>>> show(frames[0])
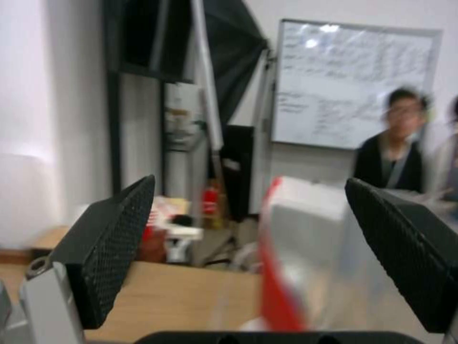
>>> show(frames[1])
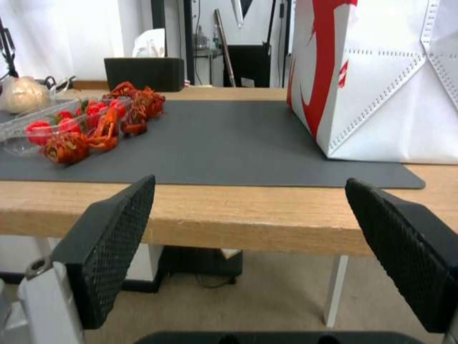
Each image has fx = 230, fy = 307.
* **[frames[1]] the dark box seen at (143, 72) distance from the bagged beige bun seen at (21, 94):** 0.31 m
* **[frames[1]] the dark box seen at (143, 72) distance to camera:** 0.72 m
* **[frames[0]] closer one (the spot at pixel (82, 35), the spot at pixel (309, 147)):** The spot at pixel (82, 35)
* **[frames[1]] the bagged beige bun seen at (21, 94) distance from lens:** 0.49 m
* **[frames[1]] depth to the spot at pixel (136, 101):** 0.47 m
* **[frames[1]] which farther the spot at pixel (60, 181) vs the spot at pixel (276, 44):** The spot at pixel (276, 44)
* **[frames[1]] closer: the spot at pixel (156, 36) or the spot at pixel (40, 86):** The spot at pixel (40, 86)
